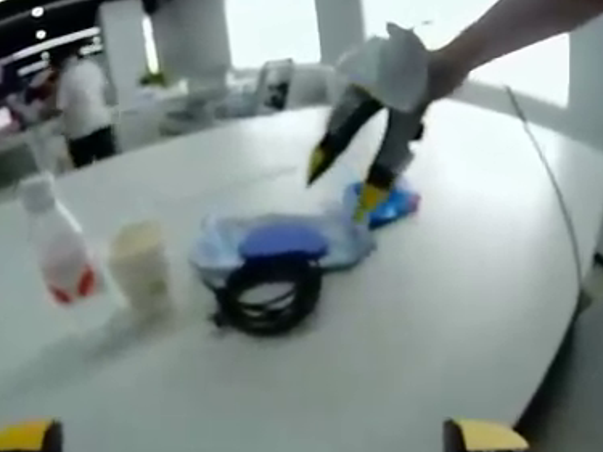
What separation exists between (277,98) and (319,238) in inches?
90.95

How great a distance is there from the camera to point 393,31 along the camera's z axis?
0.26 m

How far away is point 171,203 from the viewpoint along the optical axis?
58.5 cm

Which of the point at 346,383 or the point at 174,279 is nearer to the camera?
the point at 346,383

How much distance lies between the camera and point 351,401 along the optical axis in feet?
0.78

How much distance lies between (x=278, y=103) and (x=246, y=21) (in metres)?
2.17

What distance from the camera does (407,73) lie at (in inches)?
10.62

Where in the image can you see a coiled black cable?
(270, 296)

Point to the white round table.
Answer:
(203,451)

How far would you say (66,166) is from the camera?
226.7 cm

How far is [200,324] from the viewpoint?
1.039ft

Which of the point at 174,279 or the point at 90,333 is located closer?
the point at 90,333

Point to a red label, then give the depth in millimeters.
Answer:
[84, 280], 253 millimeters

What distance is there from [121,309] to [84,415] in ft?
0.47

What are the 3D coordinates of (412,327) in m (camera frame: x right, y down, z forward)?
(0.109, 0.093, 0.307)

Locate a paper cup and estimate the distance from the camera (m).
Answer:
(142,267), 0.290 m

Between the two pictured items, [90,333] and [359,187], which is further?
[359,187]

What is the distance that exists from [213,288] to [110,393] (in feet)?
0.48

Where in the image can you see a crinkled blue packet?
[391,205]

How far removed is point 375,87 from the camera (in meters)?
0.28

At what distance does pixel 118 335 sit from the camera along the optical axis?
0.980ft

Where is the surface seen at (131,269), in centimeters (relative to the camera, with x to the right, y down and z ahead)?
(-15.7, 3.7, 28.6)
